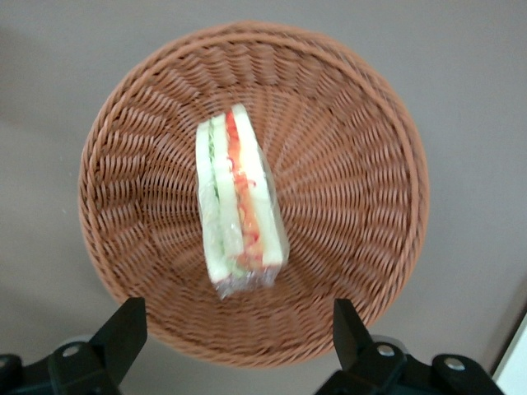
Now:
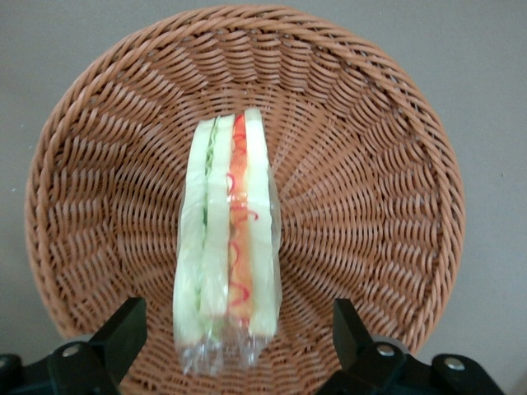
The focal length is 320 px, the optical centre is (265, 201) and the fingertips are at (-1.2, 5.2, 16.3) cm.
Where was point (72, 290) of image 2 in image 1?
[126, 277]
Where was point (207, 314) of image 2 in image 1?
[230, 255]
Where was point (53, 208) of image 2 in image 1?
[100, 214]
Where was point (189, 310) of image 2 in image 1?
[217, 256]
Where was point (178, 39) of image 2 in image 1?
[169, 63]
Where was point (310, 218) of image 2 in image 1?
[303, 184]
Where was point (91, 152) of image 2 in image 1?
[120, 166]
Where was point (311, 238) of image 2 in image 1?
[308, 201]
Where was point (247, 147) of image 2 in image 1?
[239, 135]
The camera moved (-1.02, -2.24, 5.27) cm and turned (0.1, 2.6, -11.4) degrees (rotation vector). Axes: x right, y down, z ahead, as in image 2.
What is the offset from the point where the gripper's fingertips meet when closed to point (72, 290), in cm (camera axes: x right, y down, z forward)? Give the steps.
Match in image 1: (126, 277)
Lens distortion: small
With the camera's turn undone = (126, 277) rotated by (-0.1, -2.6, 11.4) degrees = (96, 248)
Disparity in y = 248 - 290 = -42 px
Pixels from centre = 248 - 201 = 47 px
Depth = (focal length * move down - pixels from centre * move ahead) / disparity = (320 * (-2.24) - 47 * 5.27) / (-42) = (-716.8 - 247.69) / (-42) = -964.49 / (-42) = 23.0 cm
Right of the camera = (x - centre x) * depth / focal length = (72 - 265) * 23.0 / 320 = -13.9 cm
Down from the camera = (y - centre y) * depth / focal length = (290 - 201) * 23.0 / 320 = 6.4 cm
From the fingertips = (right, down, depth) - fingertips = (-13.9, 6.4, 23.0) - (-1.2, 5.2, 16.3) = (-12.7, 1.2, 6.7) cm
Between the fingers? no
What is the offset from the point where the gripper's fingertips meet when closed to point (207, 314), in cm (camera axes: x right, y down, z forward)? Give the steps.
Match in image 1: (230, 255)
Lens distortion: small
With the camera's turn undone = (230, 255) rotated by (-0.1, -2.6, 11.4) degrees = (205, 246)
Disparity in y = 246 - 314 = -68 px
Pixels from centre = 246 - 201 = 45 px
Depth = (focal length * move down - pixels from centre * move ahead) / disparity = (320 * (-2.24) - 45 * 5.27) / (-68) = (-716.8 - 237.15) / (-68) = -953.95 / (-68) = 14.0 cm
Right of the camera = (x - centre x) * depth / focal length = (207 - 265) * 14.0 / 320 = -2.5 cm
Down from the camera = (y - centre y) * depth / focal length = (314 - 201) * 14.0 / 320 = 4.9 cm
From the fingertips = (right, down, depth) - fingertips = (-2.5, 4.9, 14.0) - (-1.2, 5.2, 16.3) = (-1.3, -0.3, -2.3) cm
Between the fingers? yes
